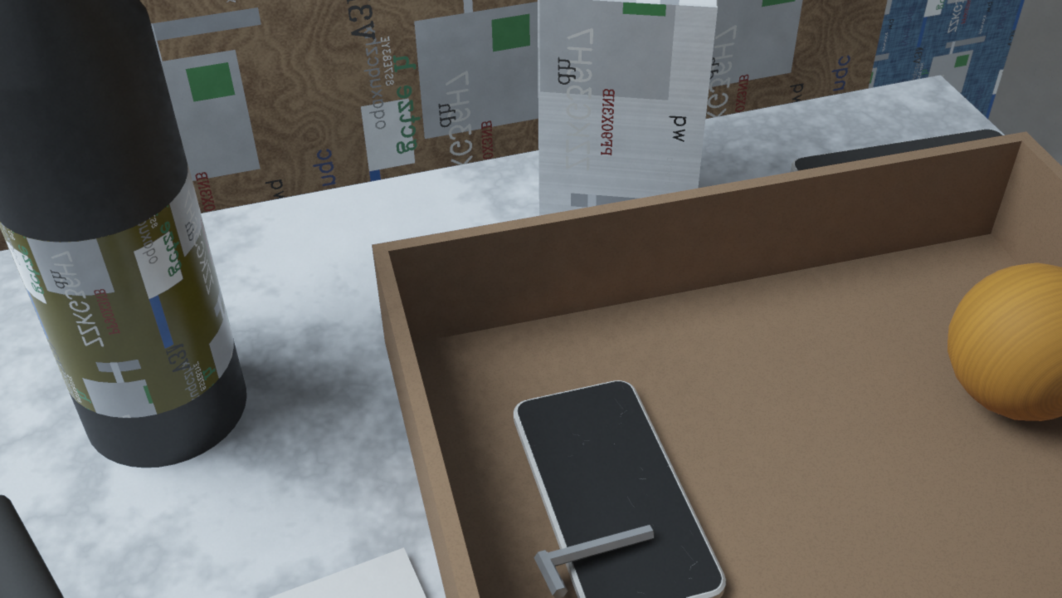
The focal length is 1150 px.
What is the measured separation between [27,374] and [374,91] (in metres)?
0.33

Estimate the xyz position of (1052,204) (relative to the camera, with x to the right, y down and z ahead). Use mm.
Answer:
(305, -55, 671)

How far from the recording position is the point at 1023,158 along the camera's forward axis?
0.69m

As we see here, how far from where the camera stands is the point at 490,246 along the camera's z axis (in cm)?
63.5

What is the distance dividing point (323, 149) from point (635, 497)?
43.3 cm

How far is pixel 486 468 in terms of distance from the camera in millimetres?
600

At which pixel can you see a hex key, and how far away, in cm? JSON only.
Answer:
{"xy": [585, 551], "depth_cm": 54.1}

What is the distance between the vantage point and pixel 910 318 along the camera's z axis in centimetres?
68.0

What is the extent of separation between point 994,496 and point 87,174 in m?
0.46

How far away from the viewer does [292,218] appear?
76.1 centimetres

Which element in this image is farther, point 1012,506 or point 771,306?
point 771,306

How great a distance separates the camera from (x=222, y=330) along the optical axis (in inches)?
23.39

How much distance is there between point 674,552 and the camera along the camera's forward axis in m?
0.55

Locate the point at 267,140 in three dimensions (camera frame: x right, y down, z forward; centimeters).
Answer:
(-19.9, -11.9, 86.5)

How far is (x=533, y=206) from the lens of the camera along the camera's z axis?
0.77m

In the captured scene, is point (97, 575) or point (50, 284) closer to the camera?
point (50, 284)

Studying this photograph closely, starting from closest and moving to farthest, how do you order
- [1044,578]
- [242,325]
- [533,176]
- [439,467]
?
[439,467], [1044,578], [242,325], [533,176]

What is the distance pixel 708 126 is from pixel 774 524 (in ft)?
1.16
